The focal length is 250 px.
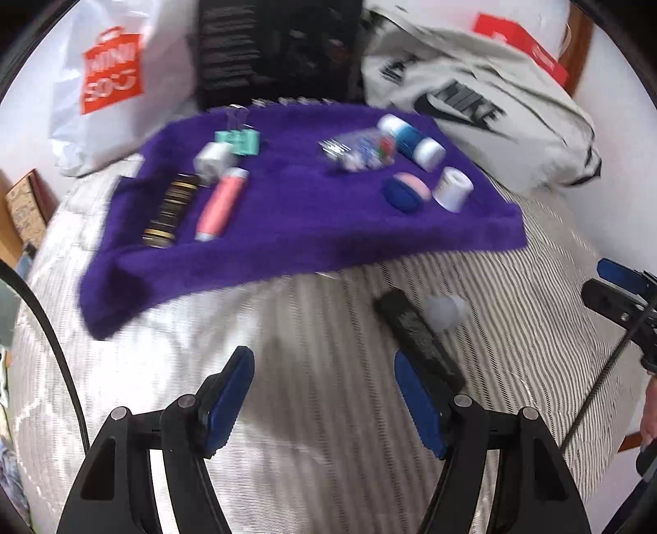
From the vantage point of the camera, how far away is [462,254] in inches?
7.57

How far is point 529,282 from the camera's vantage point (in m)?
0.188

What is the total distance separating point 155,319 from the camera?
0.451ft

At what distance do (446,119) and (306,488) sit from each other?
394 mm

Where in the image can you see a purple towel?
(295, 221)

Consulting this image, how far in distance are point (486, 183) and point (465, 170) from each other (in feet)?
0.100

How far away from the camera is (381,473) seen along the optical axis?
0.349 ft

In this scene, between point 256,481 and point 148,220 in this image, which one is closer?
point 256,481

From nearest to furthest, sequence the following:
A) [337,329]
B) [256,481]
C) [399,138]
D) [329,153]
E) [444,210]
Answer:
1. [256,481]
2. [337,329]
3. [329,153]
4. [444,210]
5. [399,138]

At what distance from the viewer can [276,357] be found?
13.7 centimetres

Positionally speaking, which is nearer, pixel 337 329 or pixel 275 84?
pixel 337 329

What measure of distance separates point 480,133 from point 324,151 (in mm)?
222

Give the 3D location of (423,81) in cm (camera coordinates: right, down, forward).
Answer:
(13.1, -27.0, 23.4)

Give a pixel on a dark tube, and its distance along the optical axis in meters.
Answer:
(171, 209), 0.165 meters

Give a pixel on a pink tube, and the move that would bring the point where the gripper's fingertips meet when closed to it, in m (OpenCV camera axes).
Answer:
[220, 203], offset (-0.078, -0.096, 0.040)

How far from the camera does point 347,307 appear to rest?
0.157 metres

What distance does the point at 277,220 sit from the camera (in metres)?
0.181

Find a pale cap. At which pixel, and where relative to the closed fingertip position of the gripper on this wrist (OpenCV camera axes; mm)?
(443,312), offset (73, -18, 12)

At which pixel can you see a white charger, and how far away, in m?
(212, 159), 0.179 m

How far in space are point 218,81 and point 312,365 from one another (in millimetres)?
353

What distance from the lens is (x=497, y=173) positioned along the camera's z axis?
26.4cm

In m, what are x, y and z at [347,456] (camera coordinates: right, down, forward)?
(0.012, 0.090, 0.111)

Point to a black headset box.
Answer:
(271, 49)
